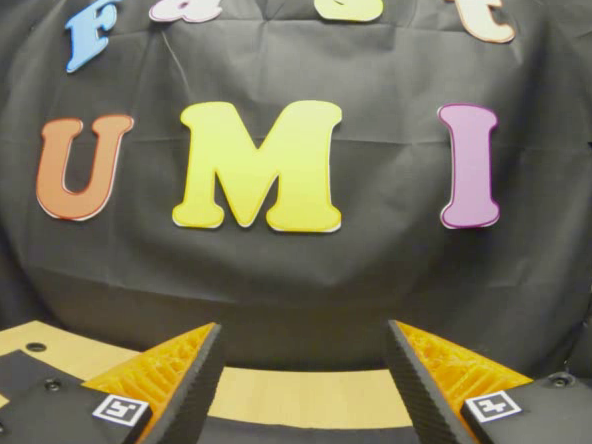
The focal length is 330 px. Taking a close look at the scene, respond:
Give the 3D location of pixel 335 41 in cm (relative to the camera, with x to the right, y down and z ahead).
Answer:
(9.7, -50.5, 67.4)

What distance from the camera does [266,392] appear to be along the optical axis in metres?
0.52

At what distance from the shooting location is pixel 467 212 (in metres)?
0.63

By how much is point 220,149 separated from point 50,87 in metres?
0.66

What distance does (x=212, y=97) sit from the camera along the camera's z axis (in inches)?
26.24

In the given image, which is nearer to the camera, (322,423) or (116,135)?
(322,423)

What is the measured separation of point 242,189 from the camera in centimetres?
66.2

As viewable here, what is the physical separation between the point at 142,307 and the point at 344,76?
30.30 inches

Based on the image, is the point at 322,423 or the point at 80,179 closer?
the point at 322,423

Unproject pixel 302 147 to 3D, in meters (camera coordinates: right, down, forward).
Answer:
(0.014, -0.179, 0.663)

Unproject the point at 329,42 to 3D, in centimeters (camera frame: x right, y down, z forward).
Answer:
(8.2, -50.1, 67.4)

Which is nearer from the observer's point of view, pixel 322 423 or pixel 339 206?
pixel 322 423

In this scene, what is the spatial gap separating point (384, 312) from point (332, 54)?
0.69 meters

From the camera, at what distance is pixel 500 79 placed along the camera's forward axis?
0.63 metres

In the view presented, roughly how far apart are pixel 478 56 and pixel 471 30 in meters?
0.11

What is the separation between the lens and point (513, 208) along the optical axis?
0.64 m

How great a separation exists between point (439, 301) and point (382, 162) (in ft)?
1.22

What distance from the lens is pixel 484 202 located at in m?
0.63

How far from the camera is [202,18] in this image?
0.66 m

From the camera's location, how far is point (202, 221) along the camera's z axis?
0.66 metres

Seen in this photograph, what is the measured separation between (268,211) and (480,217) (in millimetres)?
470
